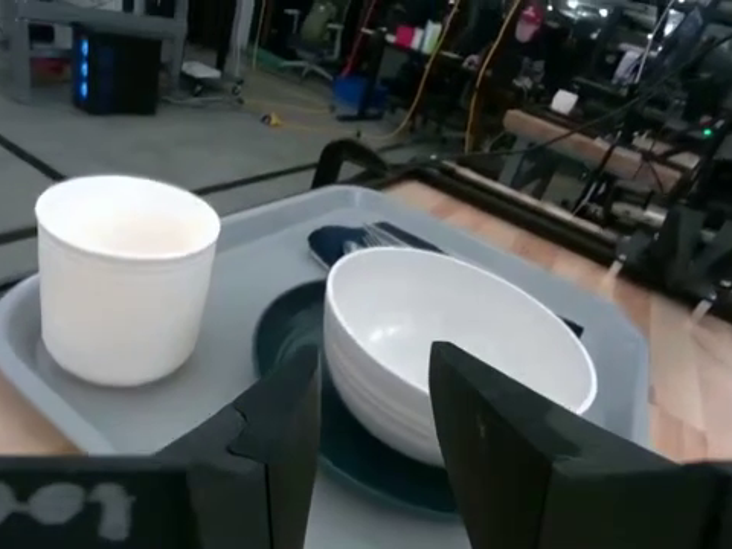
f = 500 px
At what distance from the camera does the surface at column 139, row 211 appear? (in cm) 26.5 cm
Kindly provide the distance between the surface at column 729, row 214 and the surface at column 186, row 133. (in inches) 130.7 in
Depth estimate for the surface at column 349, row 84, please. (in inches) 200.7 in
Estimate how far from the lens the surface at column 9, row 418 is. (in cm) 22.4 cm
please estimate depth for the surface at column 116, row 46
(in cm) 295.3 cm
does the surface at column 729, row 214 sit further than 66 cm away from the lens No
